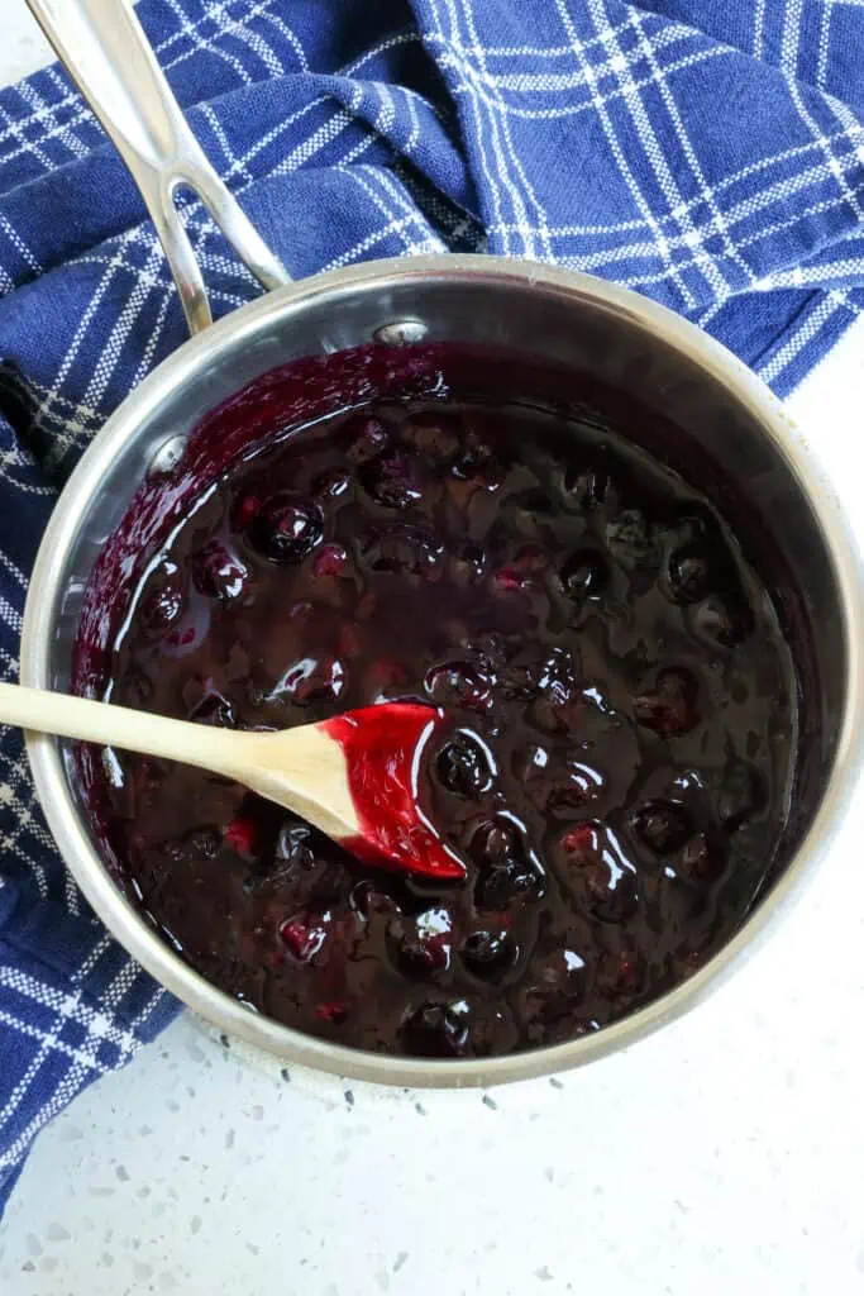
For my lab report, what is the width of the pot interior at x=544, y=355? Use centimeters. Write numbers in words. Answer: seventeen centimetres
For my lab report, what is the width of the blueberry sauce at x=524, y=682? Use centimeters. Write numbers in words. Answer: seventeen centimetres
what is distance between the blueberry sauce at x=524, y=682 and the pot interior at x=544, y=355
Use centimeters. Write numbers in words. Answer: eight centimetres
